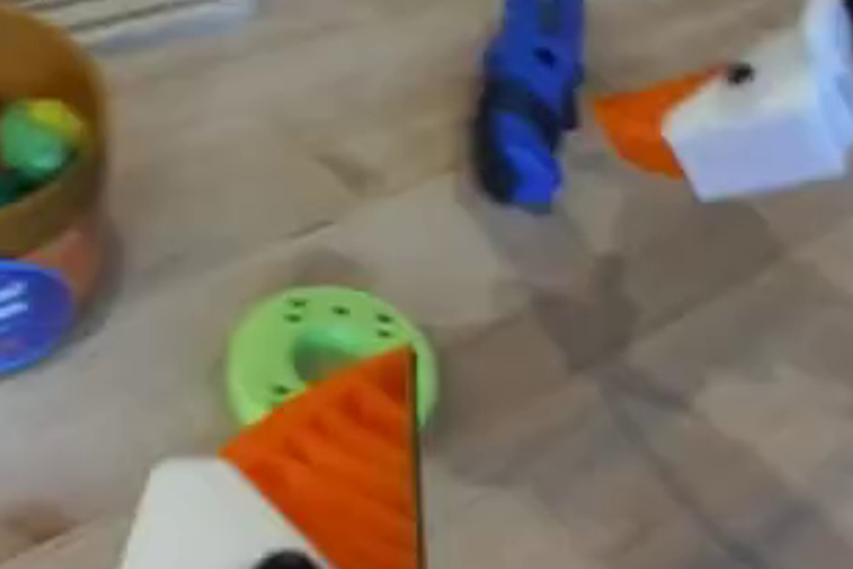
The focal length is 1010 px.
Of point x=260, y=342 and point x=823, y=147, point x=823, y=147 is higher.
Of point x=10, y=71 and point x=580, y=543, point x=10, y=71 is higher.
